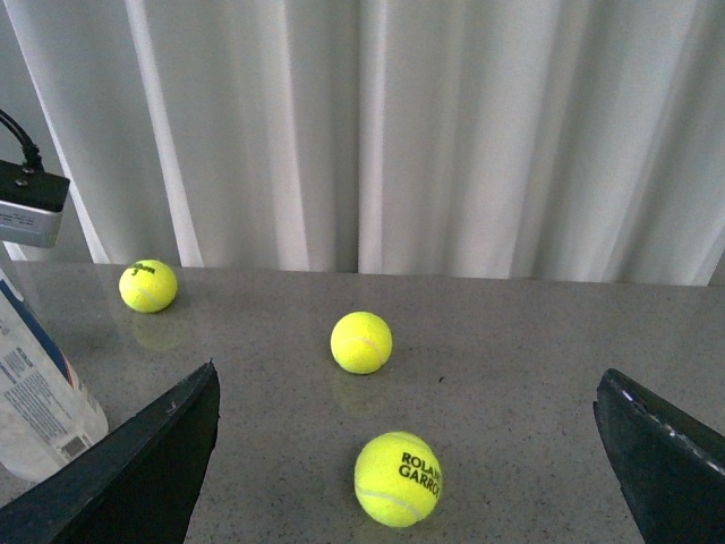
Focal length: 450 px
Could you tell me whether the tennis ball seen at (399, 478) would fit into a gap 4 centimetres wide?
No.
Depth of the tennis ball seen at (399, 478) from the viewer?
32.7 centimetres.
